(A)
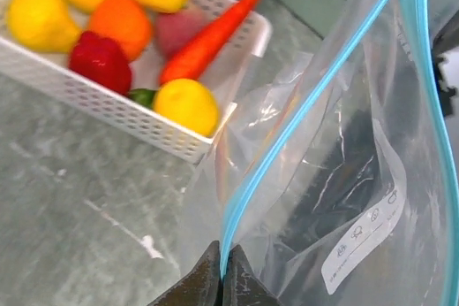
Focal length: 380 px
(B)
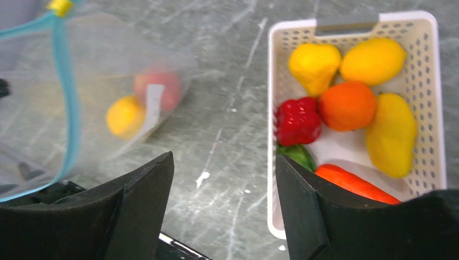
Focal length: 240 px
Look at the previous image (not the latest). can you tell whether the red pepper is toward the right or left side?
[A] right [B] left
B
